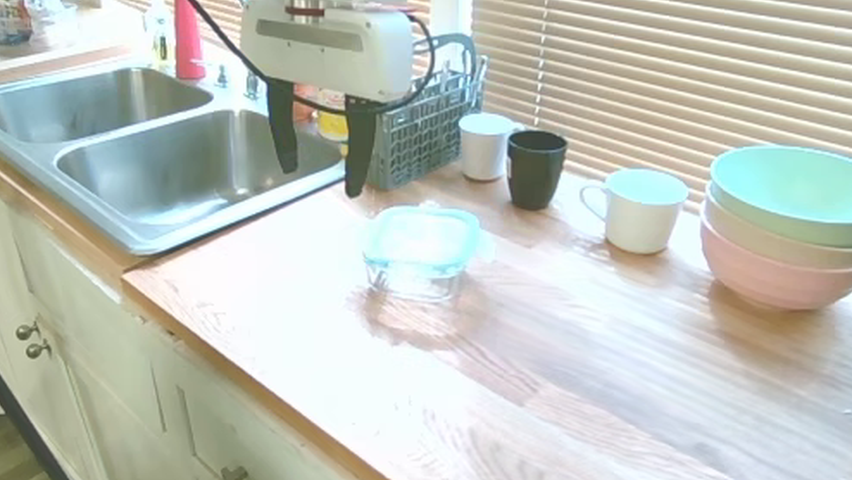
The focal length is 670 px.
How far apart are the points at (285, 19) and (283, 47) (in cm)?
2.5
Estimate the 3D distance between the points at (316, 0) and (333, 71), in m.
0.06
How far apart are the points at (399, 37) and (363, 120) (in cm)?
8.5
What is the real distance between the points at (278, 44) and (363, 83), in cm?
11.4
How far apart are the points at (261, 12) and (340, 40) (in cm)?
10.6
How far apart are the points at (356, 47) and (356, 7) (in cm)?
3.5
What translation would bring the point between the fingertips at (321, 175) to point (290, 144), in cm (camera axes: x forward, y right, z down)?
1.0, -3.3, -3.3
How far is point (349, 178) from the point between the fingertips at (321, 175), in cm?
5.2
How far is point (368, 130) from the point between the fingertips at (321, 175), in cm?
8.1
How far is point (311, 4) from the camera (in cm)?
58.6
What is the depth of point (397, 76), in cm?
57.0
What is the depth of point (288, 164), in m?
0.69
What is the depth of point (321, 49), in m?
0.60
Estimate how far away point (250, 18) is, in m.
0.66
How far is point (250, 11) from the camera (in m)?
0.65
